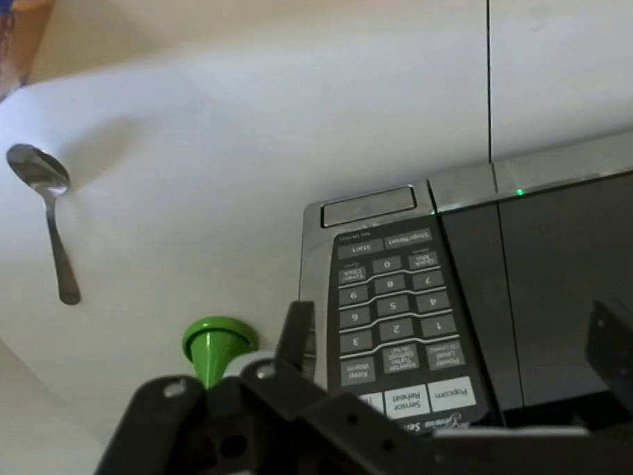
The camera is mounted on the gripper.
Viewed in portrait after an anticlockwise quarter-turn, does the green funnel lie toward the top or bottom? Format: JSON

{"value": "bottom"}

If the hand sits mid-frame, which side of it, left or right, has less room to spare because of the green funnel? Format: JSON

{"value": "left"}

